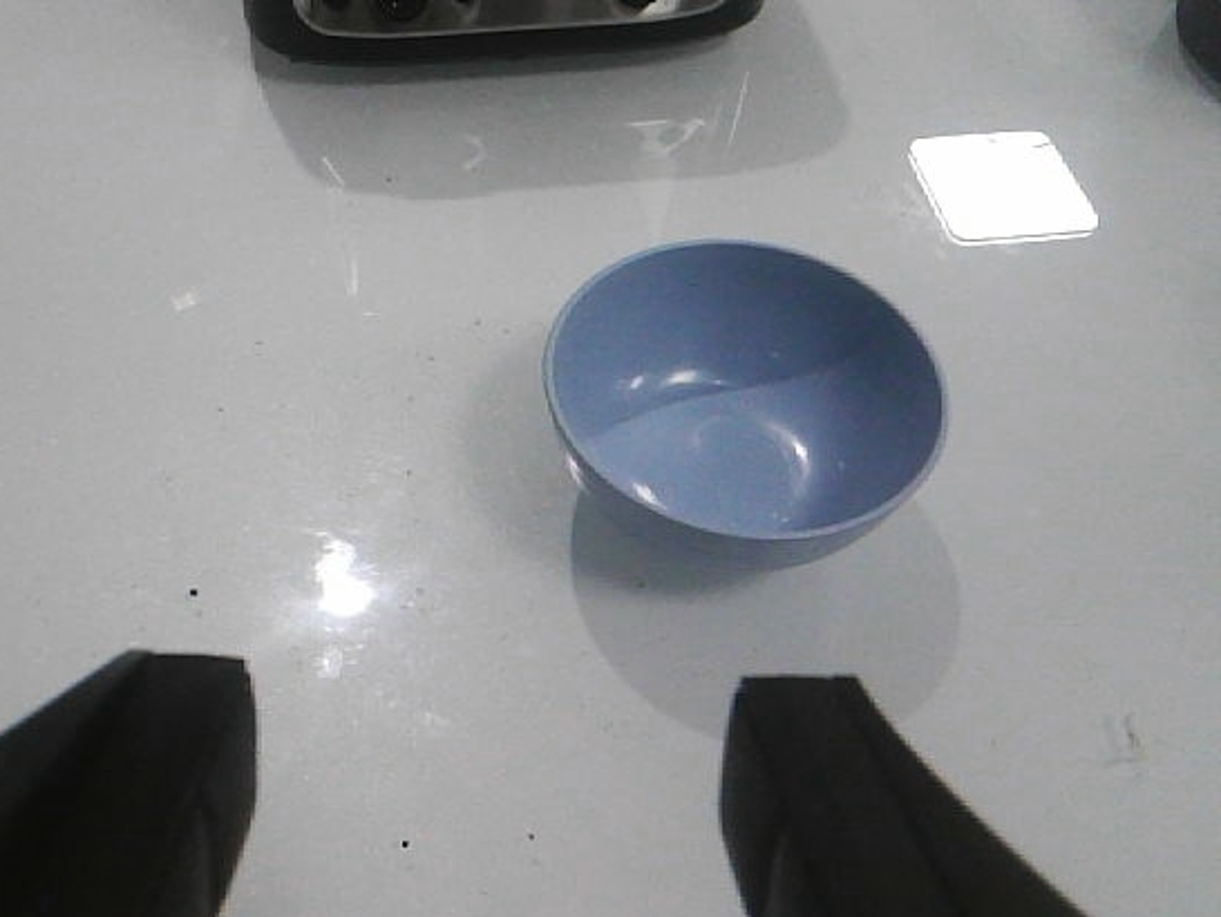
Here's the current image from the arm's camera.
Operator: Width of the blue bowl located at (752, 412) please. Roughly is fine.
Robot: 5 inches.
